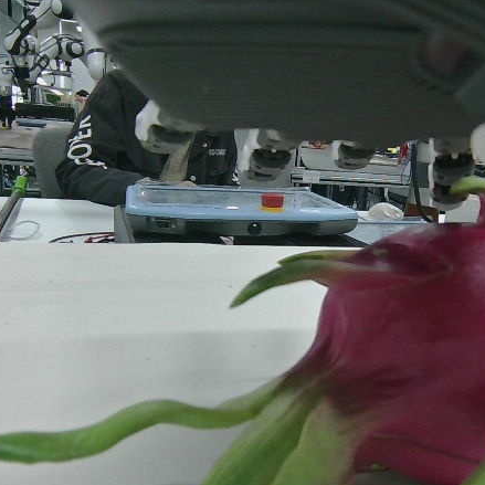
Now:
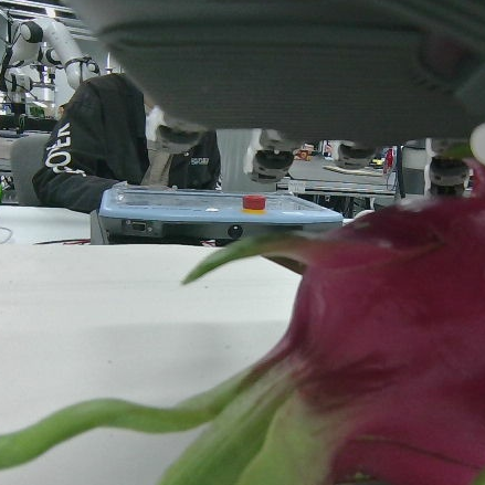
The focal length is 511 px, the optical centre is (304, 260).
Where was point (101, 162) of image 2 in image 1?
[121, 154]
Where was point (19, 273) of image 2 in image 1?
[57, 272]
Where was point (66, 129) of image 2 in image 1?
[87, 121]
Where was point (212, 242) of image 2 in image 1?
[232, 239]
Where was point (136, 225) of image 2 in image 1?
[160, 223]
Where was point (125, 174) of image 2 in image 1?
[144, 165]
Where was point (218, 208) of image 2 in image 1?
[237, 205]
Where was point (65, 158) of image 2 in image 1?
[86, 150]
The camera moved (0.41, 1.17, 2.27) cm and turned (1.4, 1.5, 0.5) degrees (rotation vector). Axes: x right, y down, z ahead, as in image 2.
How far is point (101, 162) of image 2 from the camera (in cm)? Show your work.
Same point in image 1: (121, 154)
Lens distortion: small
Without the rotation = (121, 154) rotated by (-1.4, -1.5, -0.5) degrees = (106, 168)
Disparity in y = 168 - 162 = 6 px, too small to triangulate
Depth: about 152.7 cm
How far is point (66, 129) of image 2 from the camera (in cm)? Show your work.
Same point in image 1: (87, 121)
Lens distortion: small
Without the rotation = (87, 121) rotated by (-1.4, -1.5, -0.5) degrees = (71, 135)
Disparity in y = 135 - 129 = 6 px, too small to triangulate
Depth: about 147.4 cm
